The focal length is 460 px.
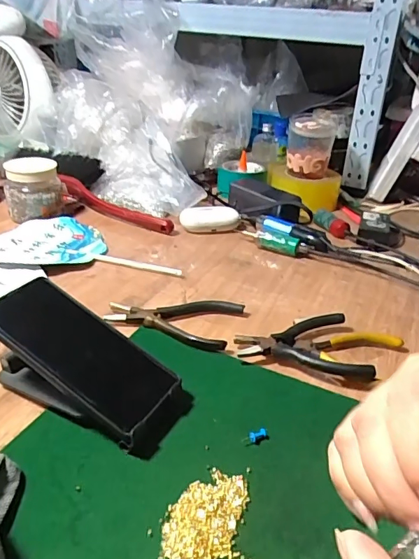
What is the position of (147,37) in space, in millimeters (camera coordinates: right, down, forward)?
(-119, -462, 875)

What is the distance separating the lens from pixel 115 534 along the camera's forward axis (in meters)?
0.296

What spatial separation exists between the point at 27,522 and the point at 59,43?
1.035 m

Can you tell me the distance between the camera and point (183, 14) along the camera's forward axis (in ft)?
2.934

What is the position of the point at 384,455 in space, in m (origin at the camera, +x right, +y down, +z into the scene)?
(0.060, 0.060, 0.157)

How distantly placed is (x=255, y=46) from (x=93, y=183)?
0.428 metres

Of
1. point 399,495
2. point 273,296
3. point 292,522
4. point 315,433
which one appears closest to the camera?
point 399,495

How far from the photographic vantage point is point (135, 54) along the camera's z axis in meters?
0.882

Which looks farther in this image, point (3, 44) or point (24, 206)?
point (3, 44)

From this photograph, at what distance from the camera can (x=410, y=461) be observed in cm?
14.5

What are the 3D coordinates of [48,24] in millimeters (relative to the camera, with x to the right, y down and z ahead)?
(-347, -551, 992)

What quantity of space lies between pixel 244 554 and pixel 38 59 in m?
0.950

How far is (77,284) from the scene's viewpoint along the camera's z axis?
55.7cm

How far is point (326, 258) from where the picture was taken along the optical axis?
640 mm

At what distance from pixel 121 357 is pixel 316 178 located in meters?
0.559

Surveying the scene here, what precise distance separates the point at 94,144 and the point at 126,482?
65.4 cm

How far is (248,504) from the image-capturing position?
1.040 ft

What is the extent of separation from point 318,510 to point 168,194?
0.506 m

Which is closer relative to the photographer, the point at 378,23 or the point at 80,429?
the point at 80,429

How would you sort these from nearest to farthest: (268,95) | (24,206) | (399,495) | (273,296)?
(399,495) → (273,296) → (24,206) → (268,95)

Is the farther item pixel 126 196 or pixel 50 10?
pixel 50 10

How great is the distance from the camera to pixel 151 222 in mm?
688

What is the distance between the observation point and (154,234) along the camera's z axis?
68.9 centimetres
